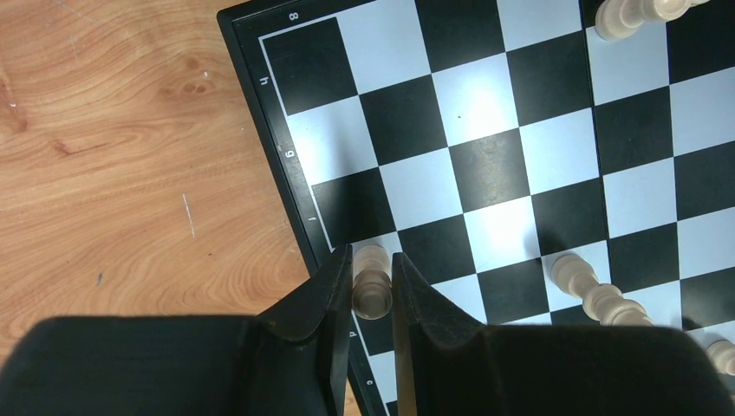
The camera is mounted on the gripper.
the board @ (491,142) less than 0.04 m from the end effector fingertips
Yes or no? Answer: No.
